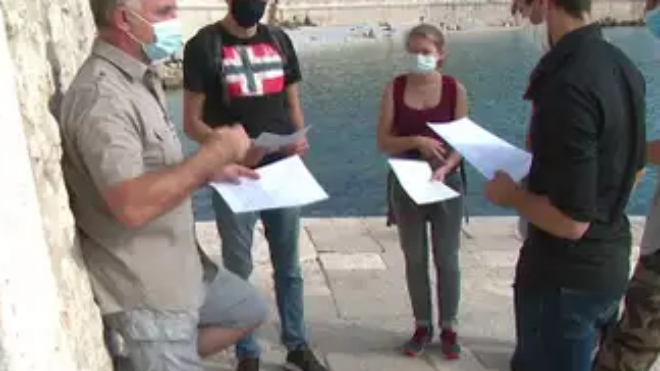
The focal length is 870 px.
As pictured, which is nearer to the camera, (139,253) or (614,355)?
(139,253)

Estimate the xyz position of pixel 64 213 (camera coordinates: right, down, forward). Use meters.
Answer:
(-0.72, 0.08, 2.48)

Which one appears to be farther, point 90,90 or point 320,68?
point 320,68

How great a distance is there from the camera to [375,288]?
6009mm

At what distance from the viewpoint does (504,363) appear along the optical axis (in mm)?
4652

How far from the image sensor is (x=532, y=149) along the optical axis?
9.06 ft

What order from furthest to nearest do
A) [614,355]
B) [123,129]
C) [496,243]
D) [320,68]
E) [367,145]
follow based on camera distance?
[320,68] → [367,145] → [496,243] → [614,355] → [123,129]

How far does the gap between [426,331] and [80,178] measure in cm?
257

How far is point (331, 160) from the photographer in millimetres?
21770

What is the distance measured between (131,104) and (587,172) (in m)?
1.36

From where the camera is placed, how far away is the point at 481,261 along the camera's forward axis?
6.67 m

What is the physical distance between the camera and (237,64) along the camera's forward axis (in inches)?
161

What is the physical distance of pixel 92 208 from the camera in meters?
2.69

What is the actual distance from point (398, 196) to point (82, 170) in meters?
2.25

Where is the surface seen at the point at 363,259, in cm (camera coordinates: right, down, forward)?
(26, 58, 672)

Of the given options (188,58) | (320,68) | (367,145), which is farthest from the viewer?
(320,68)

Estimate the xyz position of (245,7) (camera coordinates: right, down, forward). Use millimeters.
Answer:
(-369, -793, 4018)

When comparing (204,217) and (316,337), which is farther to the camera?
(204,217)

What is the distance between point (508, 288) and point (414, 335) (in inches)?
58.2

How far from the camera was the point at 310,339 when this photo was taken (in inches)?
199

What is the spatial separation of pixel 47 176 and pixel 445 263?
2682 millimetres

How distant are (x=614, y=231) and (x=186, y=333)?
1.39m

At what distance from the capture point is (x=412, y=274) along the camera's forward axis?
15.3ft
